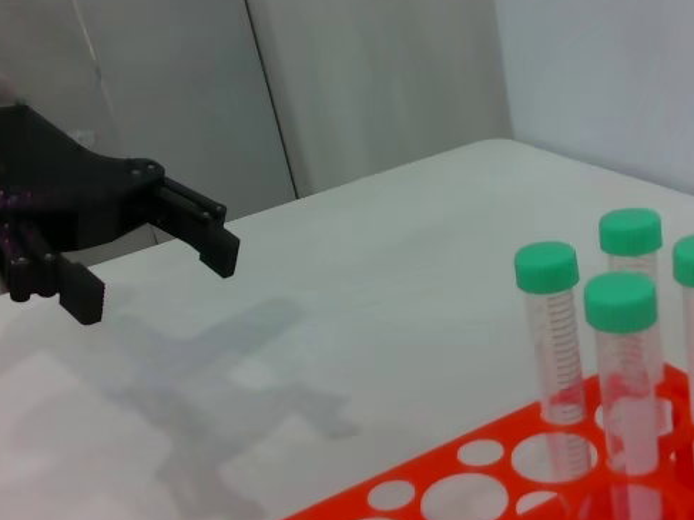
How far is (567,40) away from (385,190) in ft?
0.664

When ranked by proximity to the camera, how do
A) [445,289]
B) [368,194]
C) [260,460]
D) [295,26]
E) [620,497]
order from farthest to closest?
[295,26] → [368,194] → [445,289] → [260,460] → [620,497]

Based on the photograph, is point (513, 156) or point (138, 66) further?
point (138, 66)

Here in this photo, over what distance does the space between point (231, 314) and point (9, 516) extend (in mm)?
205

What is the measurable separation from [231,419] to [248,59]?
48.13 inches

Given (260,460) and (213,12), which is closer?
(260,460)

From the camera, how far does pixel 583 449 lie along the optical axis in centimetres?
30.6

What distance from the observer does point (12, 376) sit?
0.584 meters

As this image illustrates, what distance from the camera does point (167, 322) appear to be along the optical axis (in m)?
0.613

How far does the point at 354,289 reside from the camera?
1.973 feet

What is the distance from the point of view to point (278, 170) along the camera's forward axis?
1696mm

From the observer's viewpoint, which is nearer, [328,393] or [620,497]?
[620,497]

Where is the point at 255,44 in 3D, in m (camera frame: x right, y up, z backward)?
(-0.170, 0.402, -1.605)

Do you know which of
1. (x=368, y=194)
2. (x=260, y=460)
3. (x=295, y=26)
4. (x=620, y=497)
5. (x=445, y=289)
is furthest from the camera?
(x=295, y=26)

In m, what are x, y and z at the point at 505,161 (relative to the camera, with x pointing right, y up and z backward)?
(0.144, 0.090, -0.782)

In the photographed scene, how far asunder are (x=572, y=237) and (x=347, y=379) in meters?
0.210

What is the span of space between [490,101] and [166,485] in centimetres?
64.0

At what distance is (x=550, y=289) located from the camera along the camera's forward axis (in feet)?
0.934

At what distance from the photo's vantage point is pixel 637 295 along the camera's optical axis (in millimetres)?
266

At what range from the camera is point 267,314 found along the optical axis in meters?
0.594

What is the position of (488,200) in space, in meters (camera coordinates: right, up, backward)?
(0.116, 0.049, -0.706)

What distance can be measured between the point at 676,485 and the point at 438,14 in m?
0.795

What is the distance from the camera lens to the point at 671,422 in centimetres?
31.0
